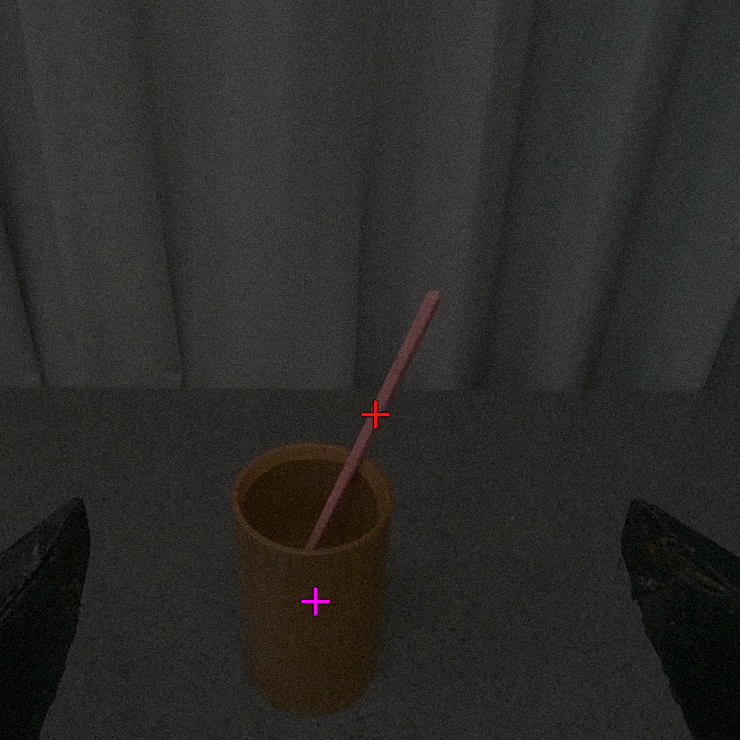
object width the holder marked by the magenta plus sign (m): 0.072
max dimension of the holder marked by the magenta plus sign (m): 0.147
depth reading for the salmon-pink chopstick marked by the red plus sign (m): 0.336
